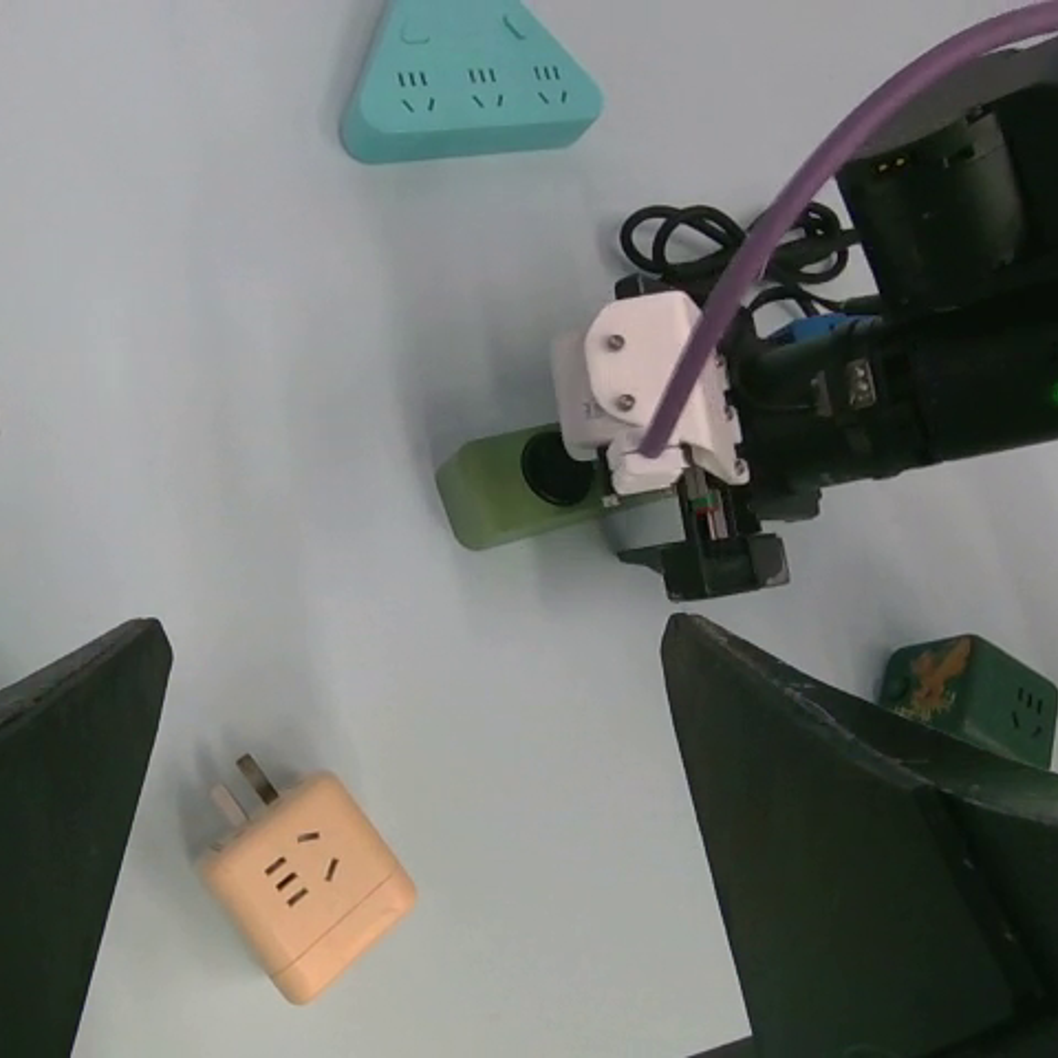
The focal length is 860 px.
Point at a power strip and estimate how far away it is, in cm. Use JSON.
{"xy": [466, 78], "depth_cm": 45.7}
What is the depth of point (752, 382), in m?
0.319
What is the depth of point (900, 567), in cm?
49.7
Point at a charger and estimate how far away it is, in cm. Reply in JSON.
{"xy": [305, 876], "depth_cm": 29.8}
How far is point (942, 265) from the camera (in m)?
0.267
